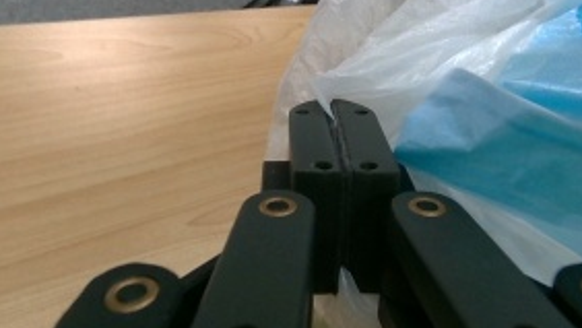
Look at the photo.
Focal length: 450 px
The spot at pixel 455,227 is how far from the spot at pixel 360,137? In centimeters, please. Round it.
Close to 3 cm.

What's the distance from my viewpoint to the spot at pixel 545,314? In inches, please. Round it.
It's 2 in away.

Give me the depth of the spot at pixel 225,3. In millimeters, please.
Maybe 1555 mm.

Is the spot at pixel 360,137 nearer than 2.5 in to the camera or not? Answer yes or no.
no

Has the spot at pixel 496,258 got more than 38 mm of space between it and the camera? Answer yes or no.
yes

